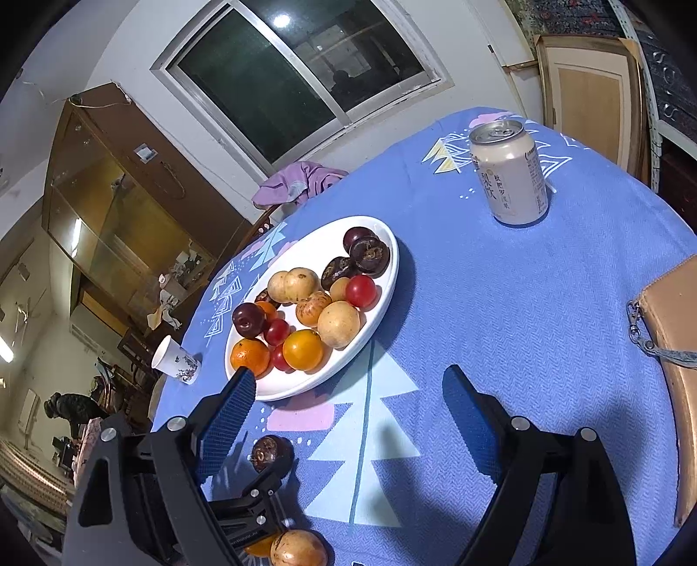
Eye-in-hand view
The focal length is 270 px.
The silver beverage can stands 8.7 centimeters high.
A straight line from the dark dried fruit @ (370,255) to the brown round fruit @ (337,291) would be 5.0 centimeters long.
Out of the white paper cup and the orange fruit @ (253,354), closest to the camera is the orange fruit.
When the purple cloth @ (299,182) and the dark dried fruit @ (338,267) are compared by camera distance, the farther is the purple cloth.
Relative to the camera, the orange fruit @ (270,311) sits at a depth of 32.6 centimeters.
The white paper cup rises 7.9 centimeters from the work surface.
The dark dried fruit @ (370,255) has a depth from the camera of 26.9 centimeters.
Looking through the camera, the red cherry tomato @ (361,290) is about 24.8 centimeters away.
